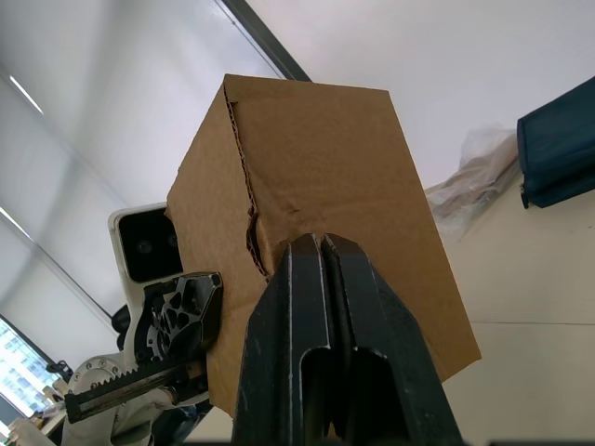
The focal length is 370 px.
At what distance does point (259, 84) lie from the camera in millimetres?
114

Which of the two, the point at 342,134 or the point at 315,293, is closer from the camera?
the point at 315,293

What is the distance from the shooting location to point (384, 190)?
12.7 cm

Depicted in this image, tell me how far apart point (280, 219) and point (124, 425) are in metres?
0.234

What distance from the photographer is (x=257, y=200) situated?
10.3 cm

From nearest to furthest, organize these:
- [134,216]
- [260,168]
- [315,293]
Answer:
[315,293] → [260,168] → [134,216]

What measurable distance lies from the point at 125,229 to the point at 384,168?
0.147 meters

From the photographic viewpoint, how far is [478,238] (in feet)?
1.622

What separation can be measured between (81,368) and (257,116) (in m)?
0.248

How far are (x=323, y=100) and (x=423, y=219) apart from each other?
0.056m

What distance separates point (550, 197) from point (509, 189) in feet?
0.314

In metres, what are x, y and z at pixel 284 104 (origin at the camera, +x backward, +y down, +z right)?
(-0.115, -0.037, -0.004)

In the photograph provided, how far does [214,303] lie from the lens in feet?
0.439

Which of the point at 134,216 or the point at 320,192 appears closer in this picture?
the point at 320,192

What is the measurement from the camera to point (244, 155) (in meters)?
0.105

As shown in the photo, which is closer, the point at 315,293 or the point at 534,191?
the point at 315,293

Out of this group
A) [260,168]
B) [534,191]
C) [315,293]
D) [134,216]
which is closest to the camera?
[315,293]

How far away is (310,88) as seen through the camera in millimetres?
123

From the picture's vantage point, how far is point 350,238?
0.376 feet

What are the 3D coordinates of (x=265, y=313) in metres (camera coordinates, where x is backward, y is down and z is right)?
(-0.068, 0.017, -0.006)

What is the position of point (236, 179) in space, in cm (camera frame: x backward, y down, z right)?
(-10.9, -1.2, -1.8)

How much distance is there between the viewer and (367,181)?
0.124 meters

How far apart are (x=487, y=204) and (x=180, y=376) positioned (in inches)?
19.46
